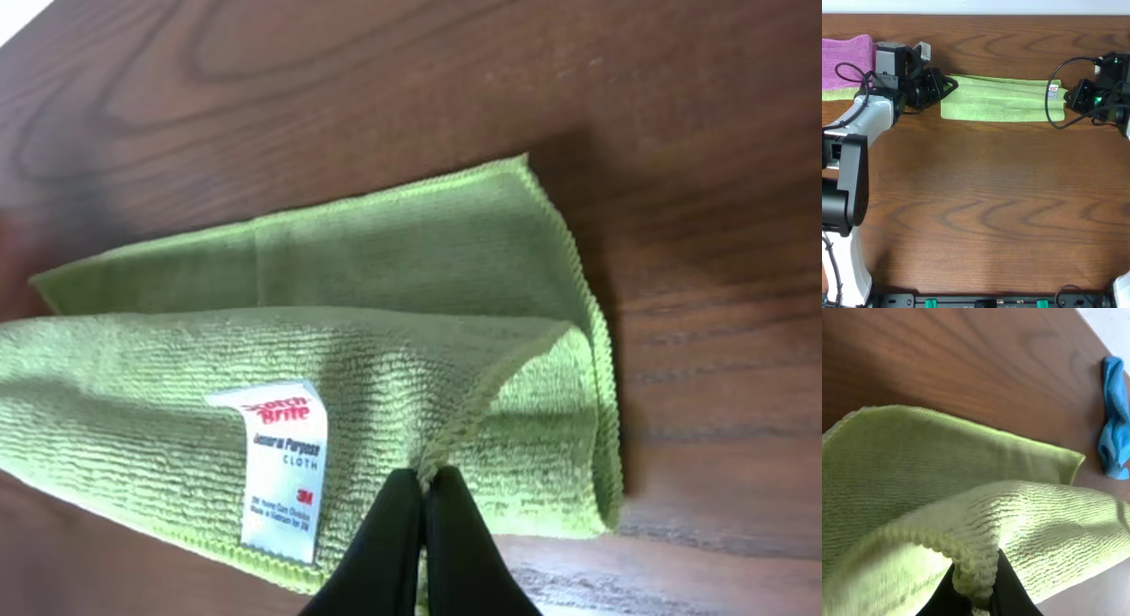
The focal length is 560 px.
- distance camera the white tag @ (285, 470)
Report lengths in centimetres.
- 15.9cm
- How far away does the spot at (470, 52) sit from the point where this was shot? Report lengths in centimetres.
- 20.0cm
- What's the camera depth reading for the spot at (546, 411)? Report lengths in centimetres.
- 16.1cm
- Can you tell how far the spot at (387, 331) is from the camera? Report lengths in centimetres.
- 15.5cm
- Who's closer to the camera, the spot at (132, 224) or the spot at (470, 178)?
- The spot at (470, 178)
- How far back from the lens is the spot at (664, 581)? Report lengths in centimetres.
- 15.4cm
